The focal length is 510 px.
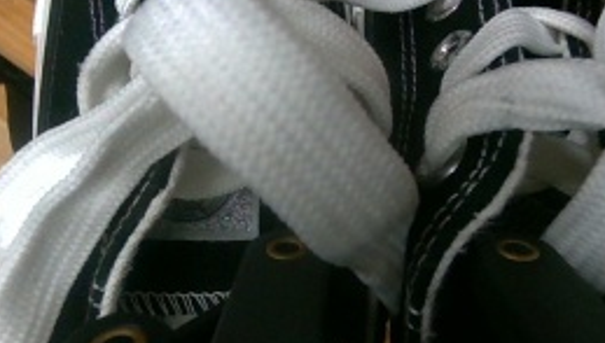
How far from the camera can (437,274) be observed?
7.8 cm

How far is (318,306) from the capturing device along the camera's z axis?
0.066 m

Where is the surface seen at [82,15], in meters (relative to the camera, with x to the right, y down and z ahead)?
(-0.059, -0.042, 0.136)

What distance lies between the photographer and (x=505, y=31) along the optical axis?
0.313ft

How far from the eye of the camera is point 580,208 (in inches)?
3.03

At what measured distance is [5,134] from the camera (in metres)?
0.369

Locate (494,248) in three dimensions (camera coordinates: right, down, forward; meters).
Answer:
(0.029, 0.011, 0.075)

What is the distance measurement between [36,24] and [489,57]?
5.60 inches

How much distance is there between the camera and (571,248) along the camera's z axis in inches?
3.07

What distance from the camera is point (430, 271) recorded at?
0.259 feet

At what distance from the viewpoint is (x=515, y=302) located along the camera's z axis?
64mm

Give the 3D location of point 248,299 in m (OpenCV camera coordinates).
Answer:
(-0.007, 0.017, 0.067)

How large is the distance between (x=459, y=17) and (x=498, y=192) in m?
0.046

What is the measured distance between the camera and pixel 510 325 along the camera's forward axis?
0.203 feet
